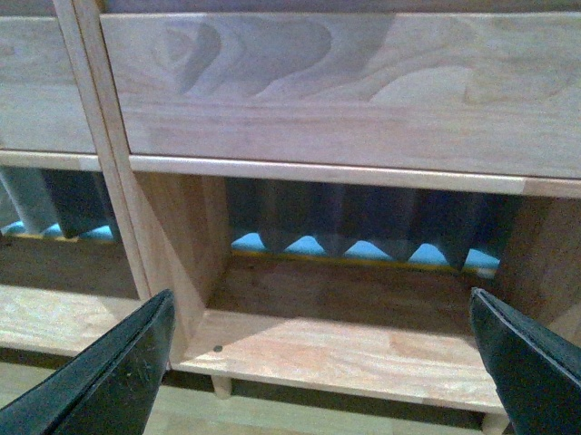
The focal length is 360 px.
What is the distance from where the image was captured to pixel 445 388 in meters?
0.549

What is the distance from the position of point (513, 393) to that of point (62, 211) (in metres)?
0.972

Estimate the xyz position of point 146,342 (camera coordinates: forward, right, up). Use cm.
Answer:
(8.3, -3.3, -2.8)

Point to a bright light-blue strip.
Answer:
[303, 246]

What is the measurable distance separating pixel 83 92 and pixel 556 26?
0.420m

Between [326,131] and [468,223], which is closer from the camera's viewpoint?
[326,131]

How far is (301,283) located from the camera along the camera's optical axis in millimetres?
763

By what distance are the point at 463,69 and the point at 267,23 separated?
0.170 meters

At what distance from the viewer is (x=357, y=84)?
319 mm

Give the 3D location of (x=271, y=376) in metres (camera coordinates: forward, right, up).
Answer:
(0.562, -0.029, -0.242)

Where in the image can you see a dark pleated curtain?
(364, 212)

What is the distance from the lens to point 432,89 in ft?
1.027

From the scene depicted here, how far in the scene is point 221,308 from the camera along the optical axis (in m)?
0.676

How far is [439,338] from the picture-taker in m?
0.631

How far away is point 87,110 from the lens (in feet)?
1.200

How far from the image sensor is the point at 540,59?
291 millimetres

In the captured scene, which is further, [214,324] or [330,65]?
[214,324]

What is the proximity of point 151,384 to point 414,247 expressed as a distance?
787 mm

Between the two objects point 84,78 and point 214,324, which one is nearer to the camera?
point 84,78
